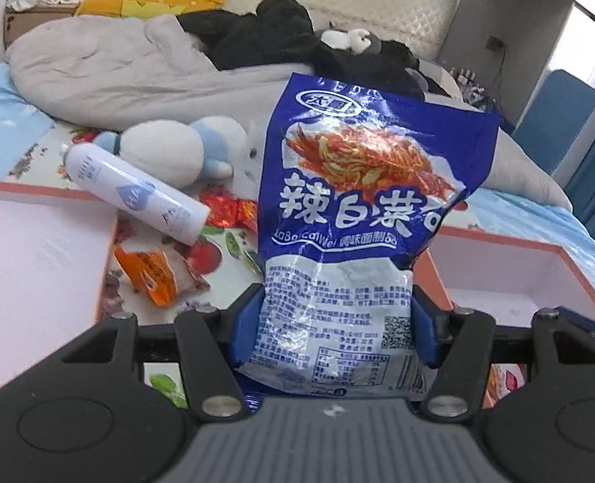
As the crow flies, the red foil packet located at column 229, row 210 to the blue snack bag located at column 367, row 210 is 44 cm.
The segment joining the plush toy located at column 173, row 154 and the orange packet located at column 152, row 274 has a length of 19 cm.
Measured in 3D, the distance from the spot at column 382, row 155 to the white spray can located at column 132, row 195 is 38 cm.
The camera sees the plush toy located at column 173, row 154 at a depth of 51 cm.
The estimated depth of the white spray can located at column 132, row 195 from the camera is 45 cm.
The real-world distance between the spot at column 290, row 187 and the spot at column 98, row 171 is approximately 38 cm.
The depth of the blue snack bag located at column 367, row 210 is 15 cm.
